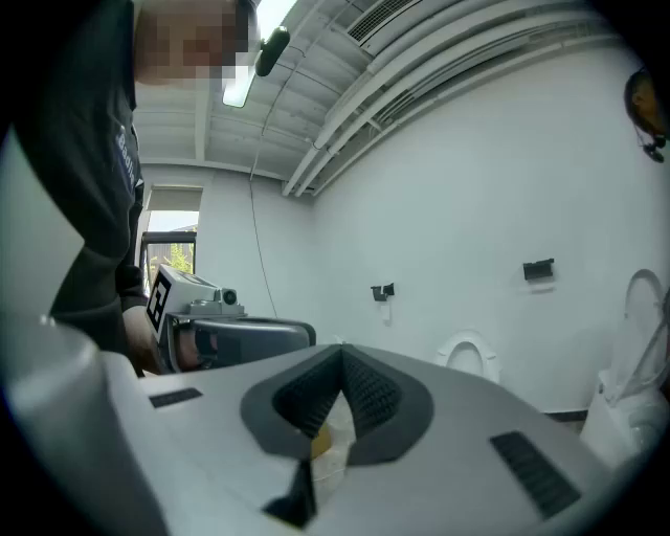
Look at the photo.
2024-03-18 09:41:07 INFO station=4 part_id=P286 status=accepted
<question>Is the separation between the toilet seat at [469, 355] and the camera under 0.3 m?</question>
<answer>no</answer>
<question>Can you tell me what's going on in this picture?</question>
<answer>A wide-angle view over a grey gripper shows a person in dark clothing with their face blurred, in a white-walled room with toilets and pipes along the ceiling.</answer>
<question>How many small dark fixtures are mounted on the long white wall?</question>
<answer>There are two small dark fixtures on the wall.</answer>
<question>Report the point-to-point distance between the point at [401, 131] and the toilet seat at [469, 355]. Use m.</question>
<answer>1.89</answer>
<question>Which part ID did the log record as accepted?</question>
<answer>The accepted part ID was P286.</answer>
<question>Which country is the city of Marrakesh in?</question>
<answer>Morocco</answer>
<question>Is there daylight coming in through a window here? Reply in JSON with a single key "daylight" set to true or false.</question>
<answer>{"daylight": true}</answer>
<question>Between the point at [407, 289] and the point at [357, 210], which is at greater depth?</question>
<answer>point at [357, 210]</answer>
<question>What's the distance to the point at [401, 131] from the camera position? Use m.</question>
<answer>1.21</answer>
